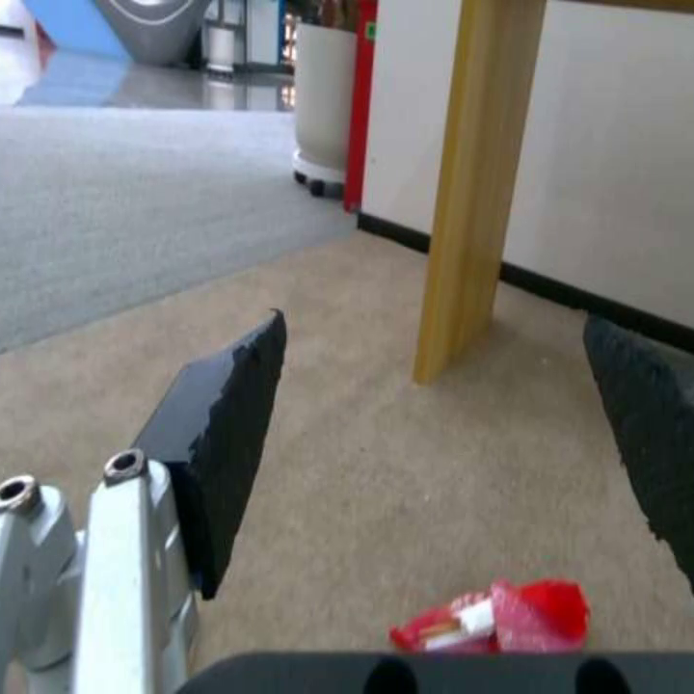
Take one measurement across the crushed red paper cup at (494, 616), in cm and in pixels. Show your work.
Actual size ≈ 19.0 cm
Edge pixels: (416, 616), (588, 616)
Size in pixels = 588 - 416 = 172 px
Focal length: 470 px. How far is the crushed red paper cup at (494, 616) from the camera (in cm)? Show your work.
Distance = focal length * actual size / size in pixels = 470 * 19.0 / 172 = 51.9 cm
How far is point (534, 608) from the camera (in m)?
0.507
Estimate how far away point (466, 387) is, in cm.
92.6
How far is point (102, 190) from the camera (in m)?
1.571
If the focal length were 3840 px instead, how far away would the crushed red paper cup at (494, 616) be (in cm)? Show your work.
Distance = focal length * actual size / size in pixels = 3840 * 19.0 / 172 = 424.2 cm
